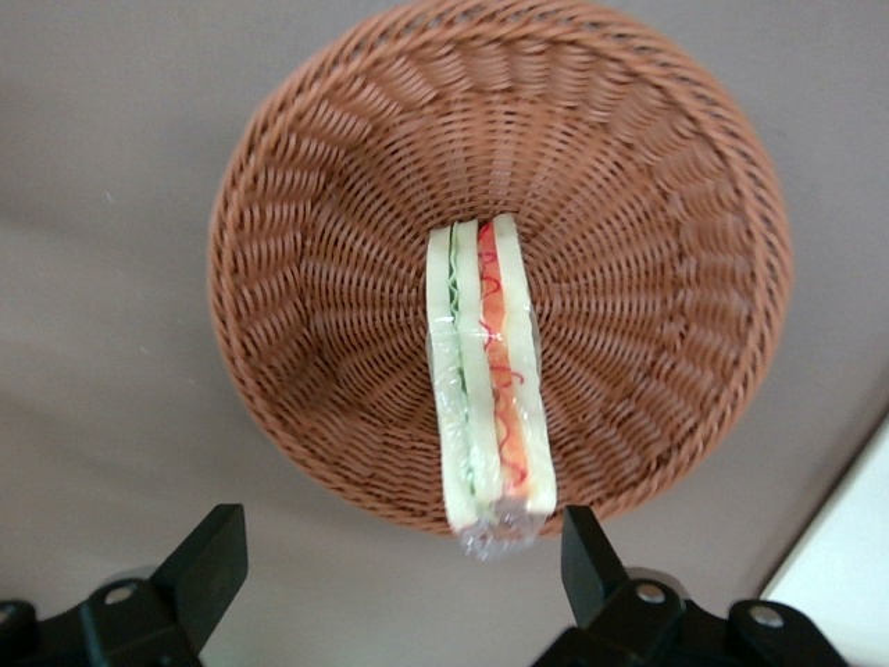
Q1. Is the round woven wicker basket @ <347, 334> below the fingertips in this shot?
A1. No.

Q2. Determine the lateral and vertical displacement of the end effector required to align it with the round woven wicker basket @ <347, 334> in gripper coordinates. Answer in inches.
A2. In the tool frame, pointing the fingers straight at the round woven wicker basket @ <347, 334> calls for a shift of 2 inches to the left and 1 inch up.

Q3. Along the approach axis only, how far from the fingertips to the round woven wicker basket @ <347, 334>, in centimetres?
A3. Approx. 18 centimetres.

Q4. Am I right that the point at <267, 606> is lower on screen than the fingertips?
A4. Yes.

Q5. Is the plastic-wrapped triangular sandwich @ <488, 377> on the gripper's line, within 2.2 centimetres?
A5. No.

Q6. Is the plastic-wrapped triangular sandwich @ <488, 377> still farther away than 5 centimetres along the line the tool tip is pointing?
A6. Yes.

